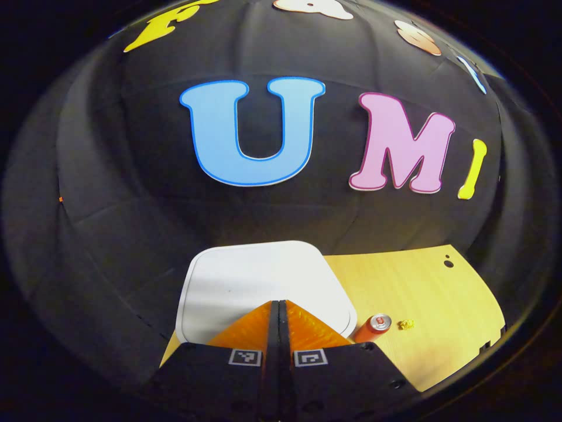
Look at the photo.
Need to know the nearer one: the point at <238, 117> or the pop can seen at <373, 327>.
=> That's the pop can seen at <373, 327>.
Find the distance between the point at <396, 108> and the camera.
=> I'd estimate 34.4 cm.
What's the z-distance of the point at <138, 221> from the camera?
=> About 52.0 cm.
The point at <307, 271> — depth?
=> 25.3 cm.
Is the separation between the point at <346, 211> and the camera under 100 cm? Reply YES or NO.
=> YES.
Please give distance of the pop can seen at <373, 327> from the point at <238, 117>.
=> ~60.6 cm
